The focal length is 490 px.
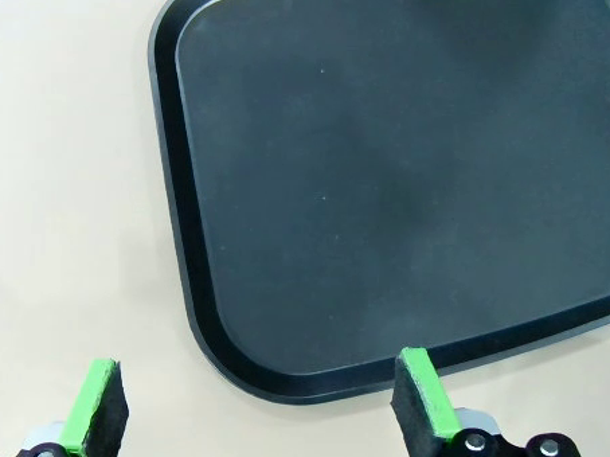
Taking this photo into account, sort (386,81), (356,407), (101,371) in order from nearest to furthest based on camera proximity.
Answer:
(101,371) < (356,407) < (386,81)

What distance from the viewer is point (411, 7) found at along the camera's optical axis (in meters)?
0.28

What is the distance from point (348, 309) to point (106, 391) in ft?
0.51

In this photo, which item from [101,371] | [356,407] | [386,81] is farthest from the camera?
[386,81]

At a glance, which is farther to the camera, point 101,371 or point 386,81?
point 386,81

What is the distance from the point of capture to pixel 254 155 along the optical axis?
0.27 metres

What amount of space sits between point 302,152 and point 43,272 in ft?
0.56

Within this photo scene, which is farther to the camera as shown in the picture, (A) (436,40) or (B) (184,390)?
(A) (436,40)

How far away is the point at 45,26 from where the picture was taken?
29.5cm

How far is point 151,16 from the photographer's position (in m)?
0.29

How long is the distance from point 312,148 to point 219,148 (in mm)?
52

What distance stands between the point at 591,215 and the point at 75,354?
31.8 cm

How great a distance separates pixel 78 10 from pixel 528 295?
1.139 ft

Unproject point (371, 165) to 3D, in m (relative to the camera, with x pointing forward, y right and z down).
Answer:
(0.267, 0.037, -0.034)

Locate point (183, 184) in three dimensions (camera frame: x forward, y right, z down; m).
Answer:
(0.260, -0.066, -0.024)

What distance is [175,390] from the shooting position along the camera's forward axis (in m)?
0.25

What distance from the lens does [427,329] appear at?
0.25m

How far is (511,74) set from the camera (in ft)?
0.91

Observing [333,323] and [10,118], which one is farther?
[10,118]

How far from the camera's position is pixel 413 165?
26.7 cm

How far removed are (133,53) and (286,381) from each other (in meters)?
0.22

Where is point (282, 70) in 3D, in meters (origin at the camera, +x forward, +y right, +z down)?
(0.278, -0.012, -0.093)

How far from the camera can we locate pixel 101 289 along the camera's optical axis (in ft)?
0.86
